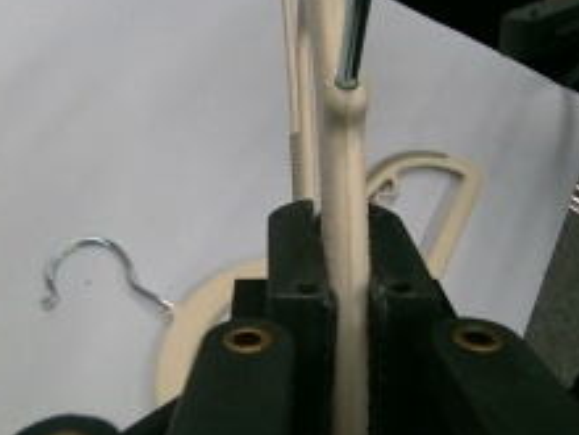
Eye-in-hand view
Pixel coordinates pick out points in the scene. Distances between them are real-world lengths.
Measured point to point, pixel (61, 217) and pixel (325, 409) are 30.4cm apart.
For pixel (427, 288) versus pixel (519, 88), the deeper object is pixel (519, 88).
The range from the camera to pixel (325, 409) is 8.2cm.
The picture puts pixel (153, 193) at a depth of 37.0cm.
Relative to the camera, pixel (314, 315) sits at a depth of 8.0cm.
